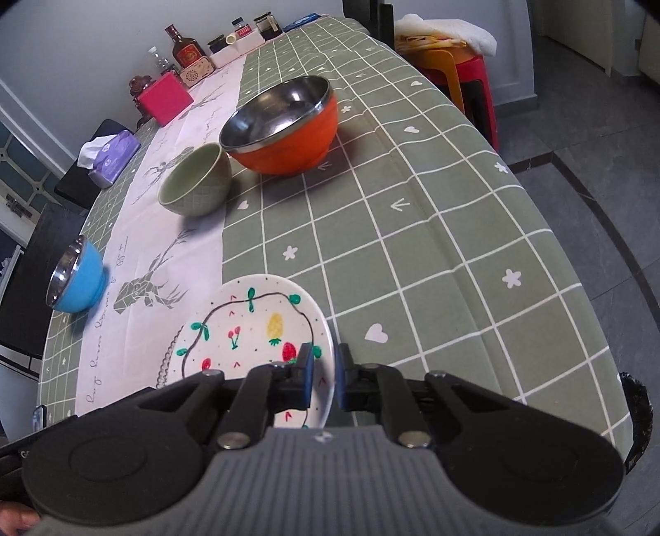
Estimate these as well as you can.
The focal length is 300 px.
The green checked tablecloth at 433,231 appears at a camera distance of 0.217 m.
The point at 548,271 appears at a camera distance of 0.164 m.
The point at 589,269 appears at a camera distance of 0.750 m.
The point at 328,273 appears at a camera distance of 0.237 m.
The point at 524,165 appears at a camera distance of 1.046 m.
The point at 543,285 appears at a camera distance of 0.162 m.
